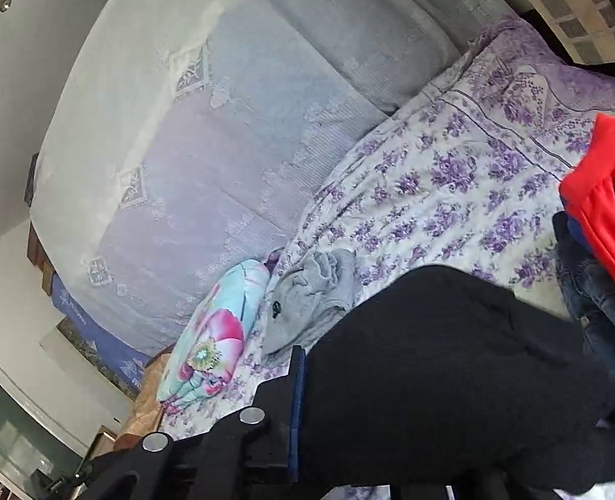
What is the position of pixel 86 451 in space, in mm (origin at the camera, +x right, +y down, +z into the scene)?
(-1415, 1207, 1295)

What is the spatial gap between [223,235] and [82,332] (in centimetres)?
143.7

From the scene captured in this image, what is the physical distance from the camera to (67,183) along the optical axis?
0.992 m

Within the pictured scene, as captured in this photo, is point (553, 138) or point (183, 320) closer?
point (553, 138)

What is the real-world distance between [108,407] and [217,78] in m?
1.998

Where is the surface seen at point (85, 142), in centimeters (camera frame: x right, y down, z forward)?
(-82.0, -41.5, 90.6)

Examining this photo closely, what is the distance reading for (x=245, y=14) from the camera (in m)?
0.622

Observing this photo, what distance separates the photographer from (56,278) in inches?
59.35

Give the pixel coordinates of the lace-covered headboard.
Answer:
[226,142]

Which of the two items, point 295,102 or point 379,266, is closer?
point 379,266

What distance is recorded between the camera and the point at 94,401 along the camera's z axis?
1.525 metres

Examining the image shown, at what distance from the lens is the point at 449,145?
0.524m

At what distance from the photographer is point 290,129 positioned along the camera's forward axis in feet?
2.453

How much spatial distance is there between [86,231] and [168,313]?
1.653 ft

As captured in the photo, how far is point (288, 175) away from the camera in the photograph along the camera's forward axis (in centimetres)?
82.4

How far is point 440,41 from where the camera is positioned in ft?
1.855

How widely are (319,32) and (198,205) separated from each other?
61.9cm
